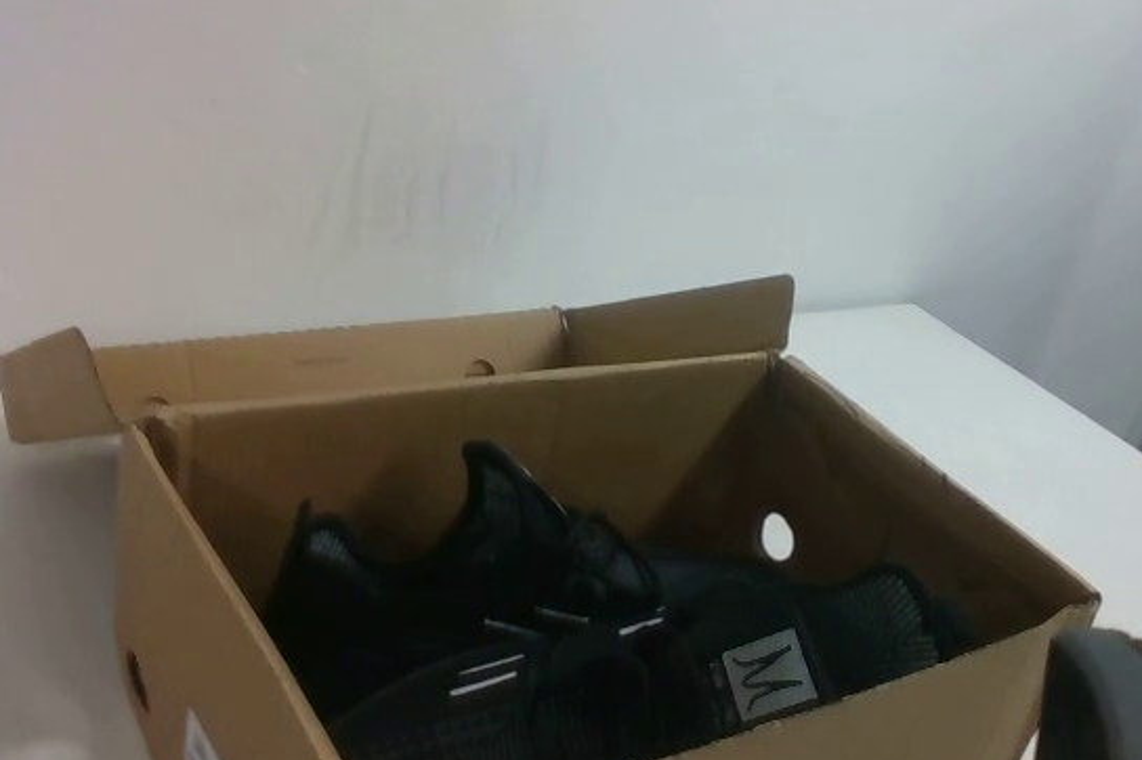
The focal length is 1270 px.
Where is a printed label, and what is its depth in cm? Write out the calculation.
Pixel: (767, 670)
Endpoints: (730, 689), (805, 663)
Size in the image = √((805 − 730)² + (689 − 663)²) = 79 px
Real size ≈ 2.7 cm
Depth = focal length × real size ÷ size in the image = 1270 × 2.7 ÷ 79 = 43.4 cm
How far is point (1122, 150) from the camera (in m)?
1.157
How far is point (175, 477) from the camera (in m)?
0.480
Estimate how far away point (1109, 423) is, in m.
1.442
